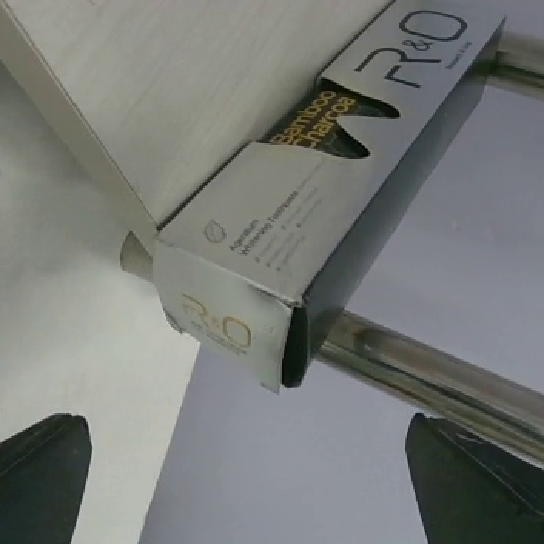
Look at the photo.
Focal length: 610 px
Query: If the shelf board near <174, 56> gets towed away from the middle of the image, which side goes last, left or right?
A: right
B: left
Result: A
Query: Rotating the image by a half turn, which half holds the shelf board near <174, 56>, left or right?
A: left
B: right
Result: B
